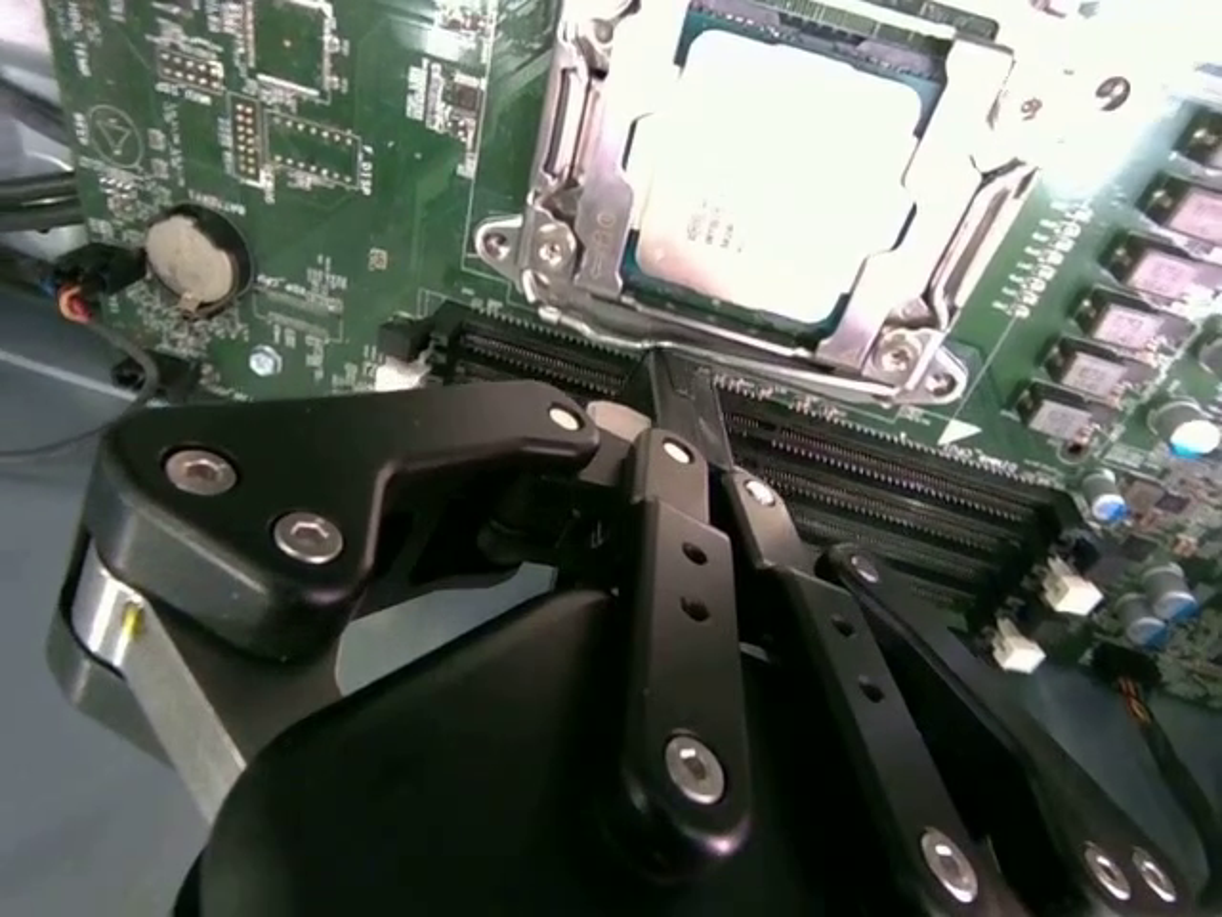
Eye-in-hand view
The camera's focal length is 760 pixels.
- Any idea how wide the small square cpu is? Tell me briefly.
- I'd say 49 millimeters.
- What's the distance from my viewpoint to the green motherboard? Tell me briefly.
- Looks like 150 millimeters.
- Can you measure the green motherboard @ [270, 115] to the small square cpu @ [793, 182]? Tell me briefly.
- My estimate is 104 millimeters.
